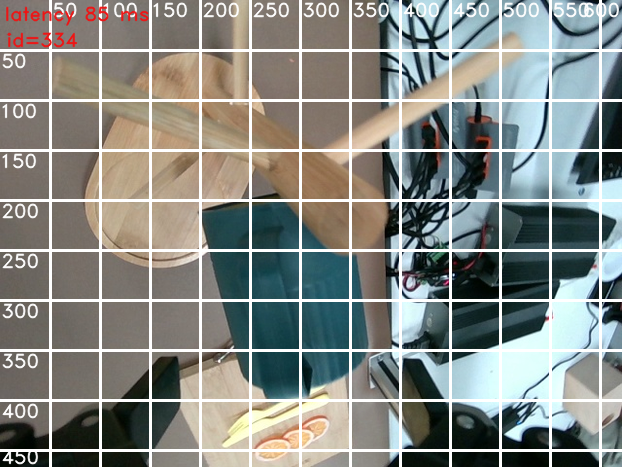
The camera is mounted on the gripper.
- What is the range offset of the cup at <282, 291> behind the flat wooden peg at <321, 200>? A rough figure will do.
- ~4 cm
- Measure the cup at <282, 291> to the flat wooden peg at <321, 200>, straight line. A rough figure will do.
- ~5 cm
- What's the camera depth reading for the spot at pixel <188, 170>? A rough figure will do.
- ~37 cm
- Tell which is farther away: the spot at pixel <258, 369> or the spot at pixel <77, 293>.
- The spot at pixel <77, 293>
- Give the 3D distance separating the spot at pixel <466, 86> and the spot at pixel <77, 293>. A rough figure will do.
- ~41 cm
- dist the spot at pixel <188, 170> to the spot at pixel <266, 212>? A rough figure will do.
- ~23 cm
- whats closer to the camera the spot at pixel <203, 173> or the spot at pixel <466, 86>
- The spot at pixel <466, 86>
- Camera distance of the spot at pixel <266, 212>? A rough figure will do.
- ~17 cm
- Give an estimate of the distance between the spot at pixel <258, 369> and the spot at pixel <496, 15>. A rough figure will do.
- ~49 cm
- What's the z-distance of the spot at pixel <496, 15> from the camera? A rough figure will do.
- ~44 cm
